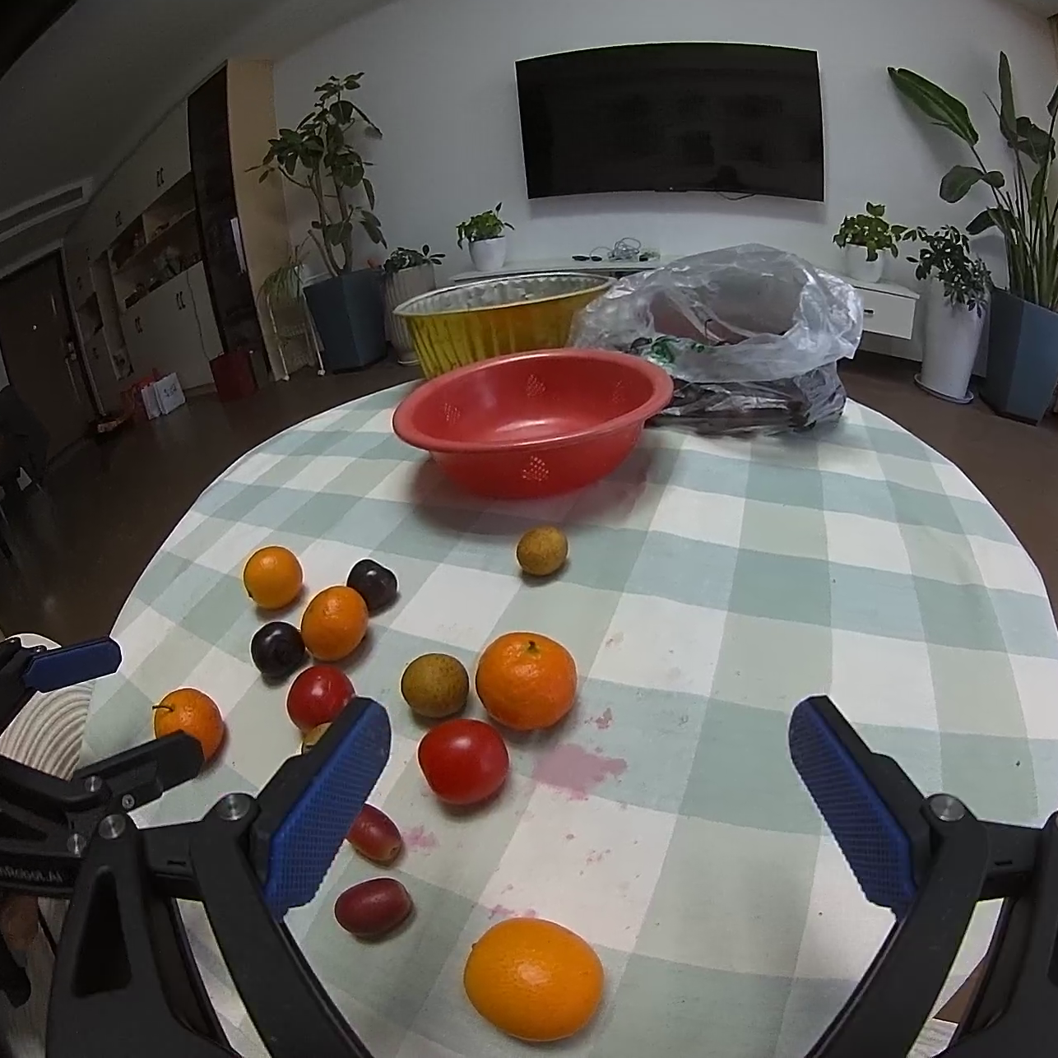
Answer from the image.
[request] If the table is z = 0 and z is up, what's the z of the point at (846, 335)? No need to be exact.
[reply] It's 4 in up.
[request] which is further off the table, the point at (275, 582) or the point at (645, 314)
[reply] The point at (645, 314) is higher.
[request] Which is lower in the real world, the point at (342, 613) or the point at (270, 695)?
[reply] It's the point at (270, 695).
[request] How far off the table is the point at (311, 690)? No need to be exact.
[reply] Its height is 1 in.
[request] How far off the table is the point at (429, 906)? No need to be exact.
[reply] Its height is 0 in.
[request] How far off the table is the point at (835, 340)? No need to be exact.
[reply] It's 4 in up.
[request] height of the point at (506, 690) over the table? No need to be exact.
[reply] Its height is 1 in.
